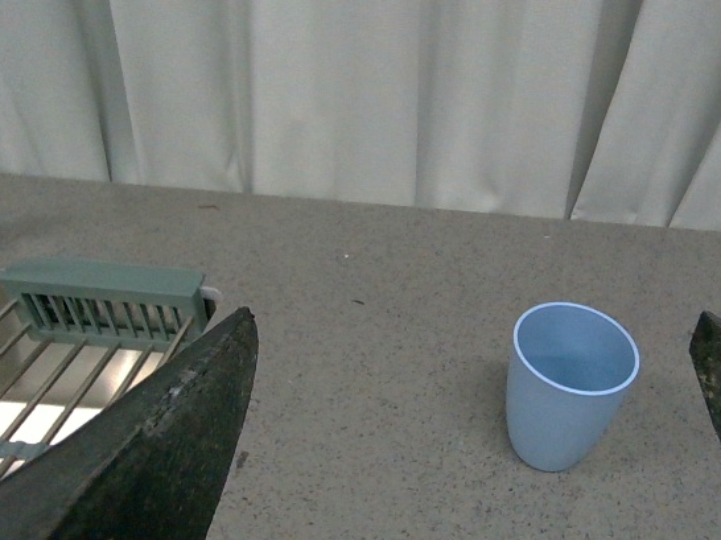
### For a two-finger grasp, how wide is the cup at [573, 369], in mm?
71 mm

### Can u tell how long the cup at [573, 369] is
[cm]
11.1 cm

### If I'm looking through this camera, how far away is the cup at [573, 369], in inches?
15.1 in

